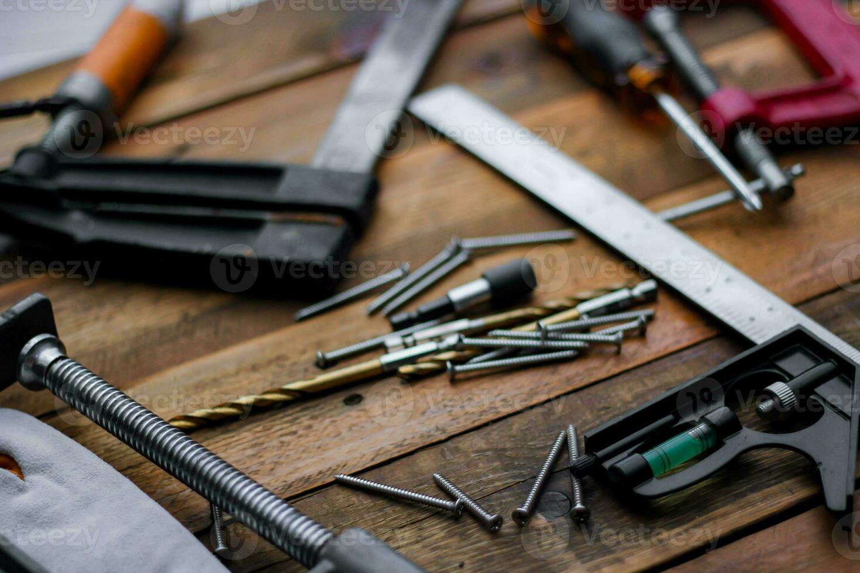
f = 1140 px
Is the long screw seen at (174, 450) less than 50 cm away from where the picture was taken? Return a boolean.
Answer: true
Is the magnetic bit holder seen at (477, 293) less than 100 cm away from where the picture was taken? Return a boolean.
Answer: true
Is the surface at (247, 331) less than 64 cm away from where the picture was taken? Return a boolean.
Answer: true
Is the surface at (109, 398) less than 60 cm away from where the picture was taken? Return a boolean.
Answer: true
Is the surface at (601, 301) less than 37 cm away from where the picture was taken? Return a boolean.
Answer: false
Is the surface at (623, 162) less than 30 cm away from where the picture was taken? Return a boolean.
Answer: false
